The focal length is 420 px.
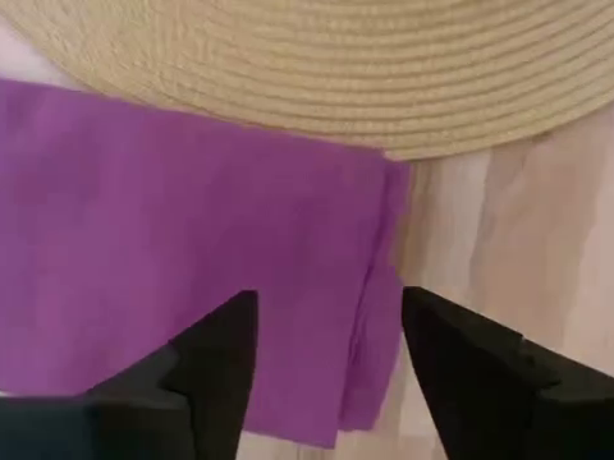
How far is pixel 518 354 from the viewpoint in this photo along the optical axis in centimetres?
6.8

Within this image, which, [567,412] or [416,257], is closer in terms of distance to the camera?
[567,412]

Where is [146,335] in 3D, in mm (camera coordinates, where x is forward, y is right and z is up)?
(152, -60, -39)

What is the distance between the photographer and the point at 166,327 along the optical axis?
5.99 inches

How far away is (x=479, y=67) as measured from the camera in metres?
0.148

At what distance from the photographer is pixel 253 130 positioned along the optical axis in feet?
0.490

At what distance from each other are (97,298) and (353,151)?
108mm

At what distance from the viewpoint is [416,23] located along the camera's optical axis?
14.5 cm

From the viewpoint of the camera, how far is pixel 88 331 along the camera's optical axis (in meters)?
0.151

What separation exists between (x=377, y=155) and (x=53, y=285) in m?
0.129

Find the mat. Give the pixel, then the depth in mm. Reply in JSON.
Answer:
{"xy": [370, 64], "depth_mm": 148}

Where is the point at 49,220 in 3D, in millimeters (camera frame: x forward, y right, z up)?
(147, -94, 3)

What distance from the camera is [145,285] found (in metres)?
0.150

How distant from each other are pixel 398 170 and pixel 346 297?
0.051 m

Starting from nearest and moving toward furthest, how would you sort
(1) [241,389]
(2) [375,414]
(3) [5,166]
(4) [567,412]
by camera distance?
1. (4) [567,412]
2. (1) [241,389]
3. (3) [5,166]
4. (2) [375,414]

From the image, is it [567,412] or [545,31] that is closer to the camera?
[567,412]

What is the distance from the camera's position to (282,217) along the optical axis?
0.150 meters

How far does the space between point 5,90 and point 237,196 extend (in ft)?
0.298
